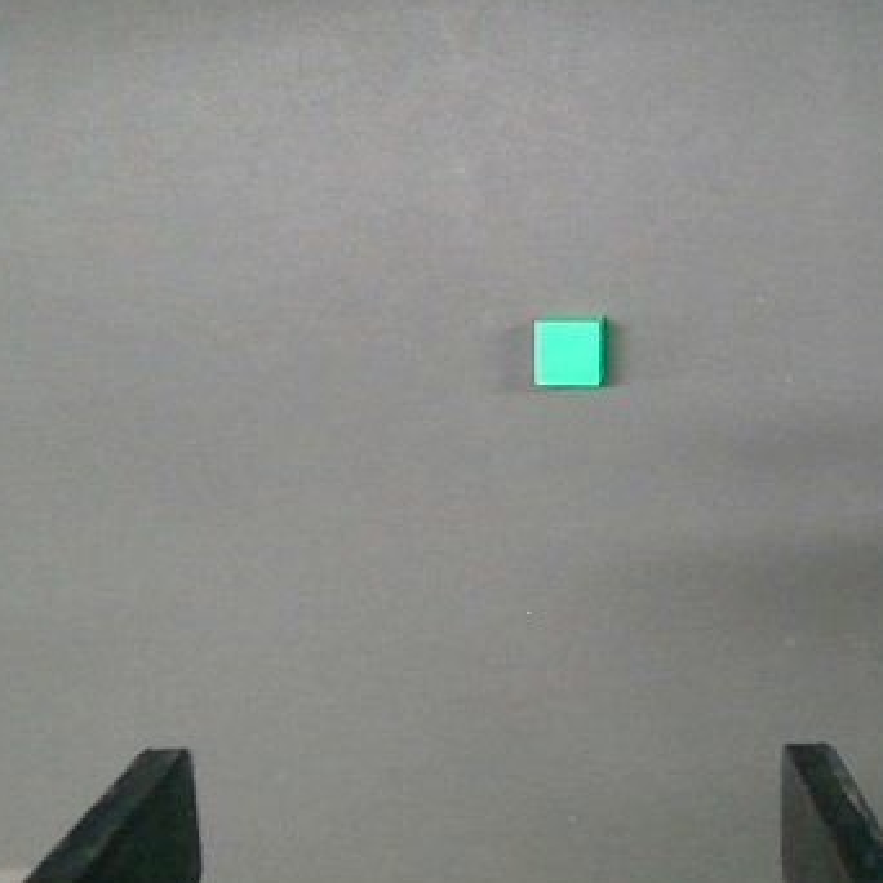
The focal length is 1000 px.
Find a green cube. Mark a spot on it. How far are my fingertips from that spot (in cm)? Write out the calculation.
Where the fingertips would meet: at (492, 813), depth ≈ 16.4 cm
Green cube: at (566, 339), depth ≈ 54.9 cm
Forward = object depth − fingertip depth = 54.9 − 16.4 = 38.5 cm
Right of the fingertips ≈ 1.6 cm
Down from the fingertips ≈ -11.4 cm
Distance = √(forward² + right² + down²) = √(38.5² + 1.6² + (-11.4)²) = 40.2 cm
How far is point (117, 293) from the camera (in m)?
0.598
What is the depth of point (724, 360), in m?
0.567
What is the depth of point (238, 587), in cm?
63.4
